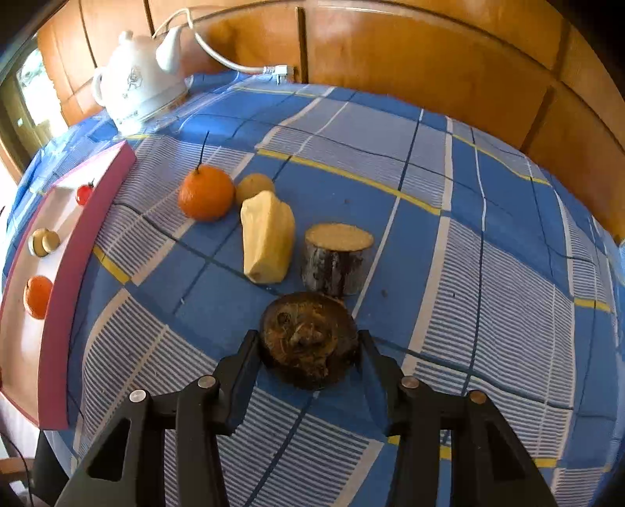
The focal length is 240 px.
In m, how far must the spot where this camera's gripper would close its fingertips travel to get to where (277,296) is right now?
0.030

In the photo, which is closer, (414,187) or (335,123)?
(414,187)

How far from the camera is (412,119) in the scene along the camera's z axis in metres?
0.231

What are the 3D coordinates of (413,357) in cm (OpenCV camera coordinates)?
(5.7, 4.6, 11.5)

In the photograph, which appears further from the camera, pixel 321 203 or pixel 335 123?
pixel 335 123

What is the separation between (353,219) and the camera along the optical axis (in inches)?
6.24

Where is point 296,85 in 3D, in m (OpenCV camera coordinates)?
(-0.017, -0.285, 0.286)

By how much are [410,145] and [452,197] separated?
0.077 meters

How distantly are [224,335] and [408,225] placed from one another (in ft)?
0.453

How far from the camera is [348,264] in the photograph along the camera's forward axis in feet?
0.367

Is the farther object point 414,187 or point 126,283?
point 414,187

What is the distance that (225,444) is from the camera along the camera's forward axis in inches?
3.68

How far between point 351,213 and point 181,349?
0.457 ft

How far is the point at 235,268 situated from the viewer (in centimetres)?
14.3

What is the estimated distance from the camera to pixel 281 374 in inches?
3.97

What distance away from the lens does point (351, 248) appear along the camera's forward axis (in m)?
0.110

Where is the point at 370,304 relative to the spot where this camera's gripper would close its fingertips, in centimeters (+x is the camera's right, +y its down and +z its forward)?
(3.4, -1.9, 0.3)

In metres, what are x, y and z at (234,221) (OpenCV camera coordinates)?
(-0.051, -0.035, 0.160)

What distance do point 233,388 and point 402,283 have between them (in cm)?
10.9

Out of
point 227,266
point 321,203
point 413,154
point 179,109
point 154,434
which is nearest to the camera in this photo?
point 154,434

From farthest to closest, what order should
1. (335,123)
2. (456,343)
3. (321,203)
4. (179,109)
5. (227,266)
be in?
(179,109) > (335,123) > (321,203) > (227,266) > (456,343)

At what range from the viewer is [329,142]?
0.203m

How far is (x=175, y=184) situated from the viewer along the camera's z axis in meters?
0.181

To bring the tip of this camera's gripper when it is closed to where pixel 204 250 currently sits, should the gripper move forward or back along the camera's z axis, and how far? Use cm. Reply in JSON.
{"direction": "forward", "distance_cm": 2.0}

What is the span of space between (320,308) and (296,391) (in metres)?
0.045

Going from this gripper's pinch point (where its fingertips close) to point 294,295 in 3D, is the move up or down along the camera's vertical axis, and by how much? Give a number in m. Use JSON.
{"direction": "up", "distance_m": 0.025}

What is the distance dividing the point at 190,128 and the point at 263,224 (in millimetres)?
218
